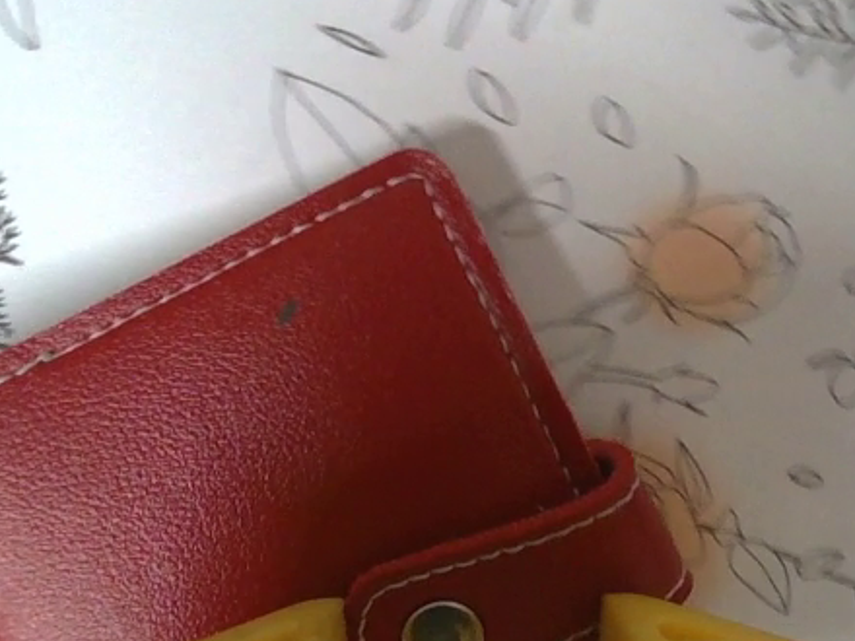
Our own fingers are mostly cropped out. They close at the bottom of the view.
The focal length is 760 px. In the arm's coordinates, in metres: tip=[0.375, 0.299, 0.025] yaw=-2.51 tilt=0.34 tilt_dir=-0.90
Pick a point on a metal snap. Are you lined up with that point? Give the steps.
Metal snap: at (444, 634)
Spot straight below the gripper: (477, 632)
Offset right in the picture ≈ -0.003 m
Offset up in the picture ≈ 0.002 m
Picture right, in the arm's axes = (cos(yaw), sin(yaw)) = (cos(-2.51), sin(-2.51)) = (-0.807, -0.590)
Picture up, in the arm's axes = (-sin(yaw), cos(yaw)) = (0.590, -0.807)
Move = offset right × picture right + offset up × picture up = -0.003 × (-0.807, -0.590) + 0.002 × (0.590, -0.807) = (0.004, 0.000) m
New position = tip + move = (0.375, 0.299) + (0.004, 0.000) = (0.379, 0.299) m
Length of the move = √(0.004² + 0.000²) = 0.004 m
Lined up (within 0.02 m)? 0.004 < 0.02, so yes
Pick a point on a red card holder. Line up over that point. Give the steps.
Red card holder: at (313, 412)
Spot straight below the gripper: (477, 632)
Offset right in the picture ≈ -0.018 m
Offset up in the picture ≈ 0.028 m
Picture right, in the arm's axes = (cos(yaw), sin(yaw)) = (cos(-2.51), sin(-2.51)) = (-0.807, -0.590)
Picture up, in the arm's axes = (-sin(yaw), cos(yaw)) = (0.590, -0.807)
Move = offset right × picture right + offset up × picture up = -0.018 × (-0.807, -0.590) + 0.028 × (0.590, -0.807) = (0.031, -0.012) m
New position = tip + move = (0.375, 0.299) + (0.031, -0.012) = (0.406, 0.287) m
Length of the move = √(0.031² + (-0.012)²) = 0.033 m
Lined up already (within 0.02 m)? 0.033 ≥ 0.02, so no
